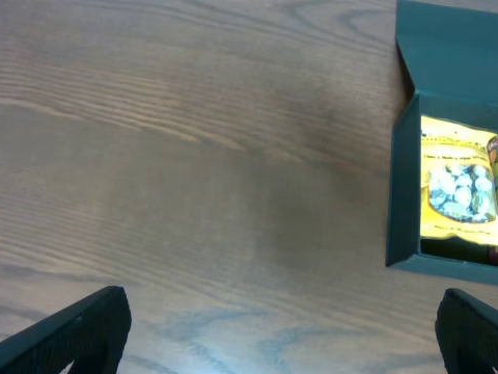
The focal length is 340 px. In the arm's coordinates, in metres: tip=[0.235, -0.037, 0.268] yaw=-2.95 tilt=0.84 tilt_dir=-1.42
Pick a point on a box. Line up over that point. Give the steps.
Box: at (479, 83)
Going straight down, the gripper lands at: (267, 319)
Gap right in the image ≈ 0.247 m
Gap up in the image ≈ 0.264 m
Image right, in the arm's axes = (cos(yaw), sin(yaw)) = (cos(-2.95), sin(-2.95)) = (-0.982, -0.190)
Image up, in the arm's axes = (-sin(yaw), cos(yaw)) = (0.190, -0.982)
Move = gap right * image right + gap up * image up = 0.247 * (-0.982, -0.190) + 0.264 * (0.190, -0.982) = (-0.192, -0.306) m
Target = tip + move = (0.235, -0.037) + (-0.192, -0.306) = (0.043, -0.343) m
Length of the move = sqrt((-0.192)^2 + (-0.306)^2) = 0.361 m
Lined up before the move (within 0.02 m)? 0.361 >= 0.02, so no
